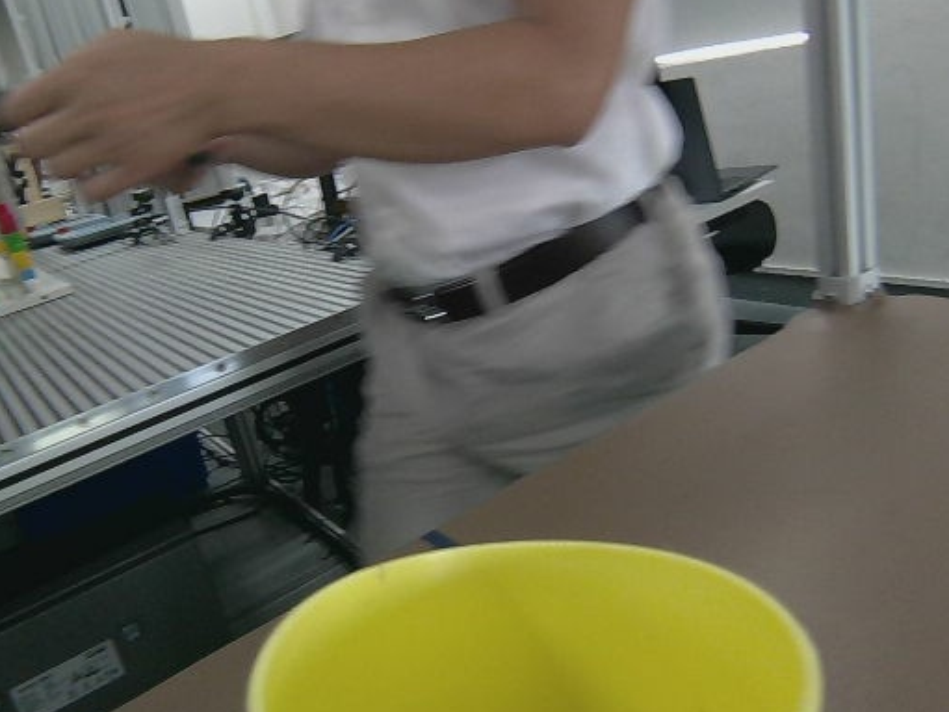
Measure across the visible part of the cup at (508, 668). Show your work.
Real size ≈ 7.8 cm
Edges: (253, 668), (818, 668)
Size in the image = 818 − 253 = 565 px
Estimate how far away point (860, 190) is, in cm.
62.5
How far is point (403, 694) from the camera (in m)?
0.149
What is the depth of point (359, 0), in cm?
63.9
